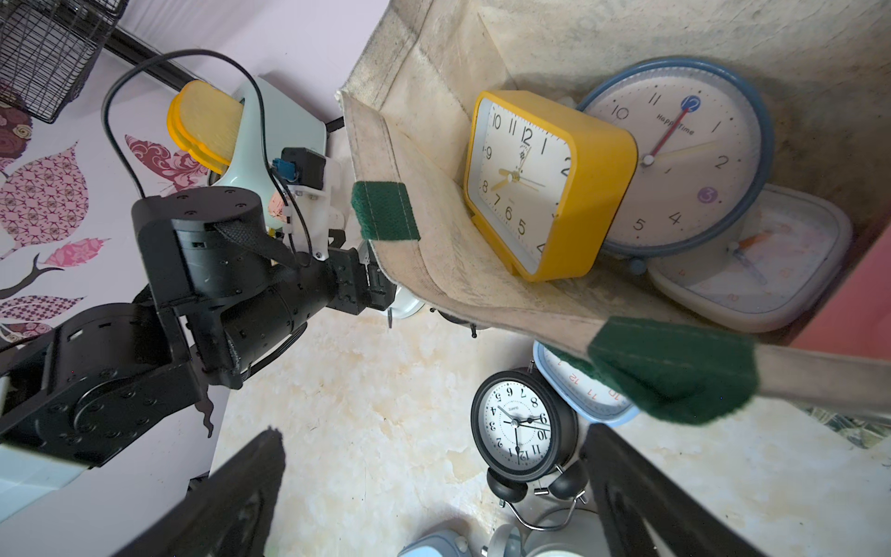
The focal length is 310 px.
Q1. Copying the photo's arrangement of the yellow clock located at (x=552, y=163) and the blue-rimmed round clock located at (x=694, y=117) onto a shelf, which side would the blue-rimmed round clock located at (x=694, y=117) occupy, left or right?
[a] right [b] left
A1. [a]

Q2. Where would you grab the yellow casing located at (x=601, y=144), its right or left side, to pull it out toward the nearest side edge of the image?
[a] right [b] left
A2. [a]

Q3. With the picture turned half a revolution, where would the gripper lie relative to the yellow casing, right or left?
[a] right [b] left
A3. [a]

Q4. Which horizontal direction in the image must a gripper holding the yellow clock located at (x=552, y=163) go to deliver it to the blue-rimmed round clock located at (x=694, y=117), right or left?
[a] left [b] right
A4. [b]

